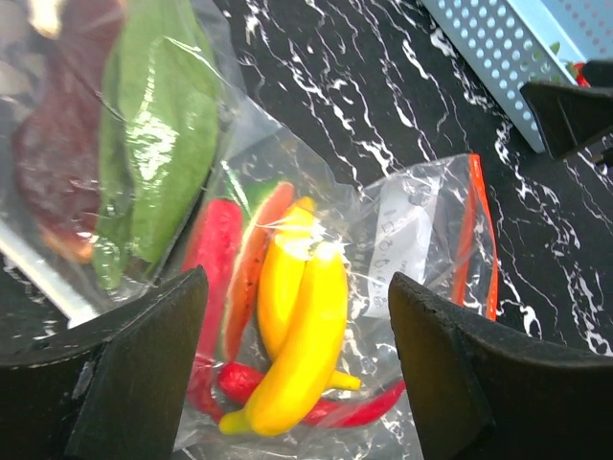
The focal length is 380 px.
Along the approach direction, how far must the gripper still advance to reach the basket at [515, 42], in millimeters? Roughly 318 millimeters.
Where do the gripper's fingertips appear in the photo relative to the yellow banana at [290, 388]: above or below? In the photo, the gripper's fingertips are above the yellow banana at [290, 388].
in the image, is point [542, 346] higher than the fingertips No.
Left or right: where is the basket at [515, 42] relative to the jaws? right
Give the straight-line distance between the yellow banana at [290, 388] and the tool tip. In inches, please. 4.0 inches in a straight line.
